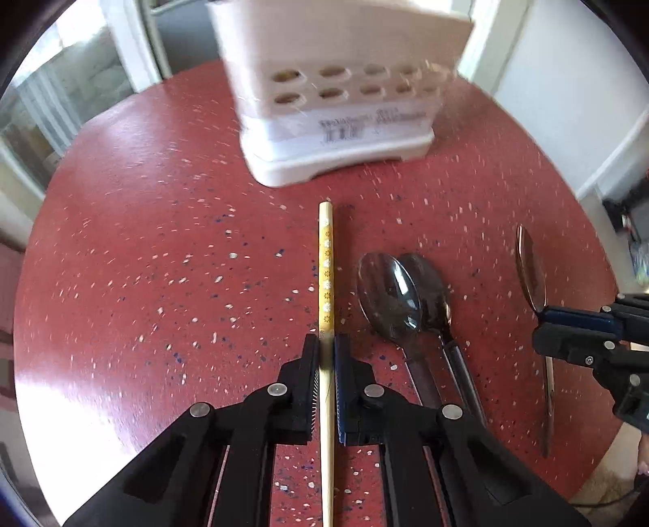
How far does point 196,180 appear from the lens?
0.180 m

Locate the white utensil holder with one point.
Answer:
[340, 121]

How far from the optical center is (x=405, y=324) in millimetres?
133

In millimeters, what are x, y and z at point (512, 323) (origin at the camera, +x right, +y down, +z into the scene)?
(134, 34, 143)

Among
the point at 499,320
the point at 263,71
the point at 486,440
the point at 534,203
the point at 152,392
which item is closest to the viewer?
the point at 486,440

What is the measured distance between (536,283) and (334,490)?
17.3 cm

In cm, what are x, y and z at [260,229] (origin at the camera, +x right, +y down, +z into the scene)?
(-4.5, -3.2, 16.3)

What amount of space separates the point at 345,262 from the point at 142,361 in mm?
153

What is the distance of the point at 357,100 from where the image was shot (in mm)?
109

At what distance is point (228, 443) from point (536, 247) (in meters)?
0.258

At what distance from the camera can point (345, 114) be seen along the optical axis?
117mm

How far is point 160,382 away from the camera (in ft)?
0.407

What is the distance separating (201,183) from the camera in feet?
0.585

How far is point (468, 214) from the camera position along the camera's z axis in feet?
0.572

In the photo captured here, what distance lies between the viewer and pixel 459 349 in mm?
135

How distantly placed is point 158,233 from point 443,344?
0.218 meters

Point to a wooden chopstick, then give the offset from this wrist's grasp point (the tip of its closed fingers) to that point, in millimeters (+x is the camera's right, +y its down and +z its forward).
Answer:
(325, 276), offset (-1, -35, 9)

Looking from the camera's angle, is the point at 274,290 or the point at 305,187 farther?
the point at 305,187

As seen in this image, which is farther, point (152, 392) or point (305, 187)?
point (305, 187)
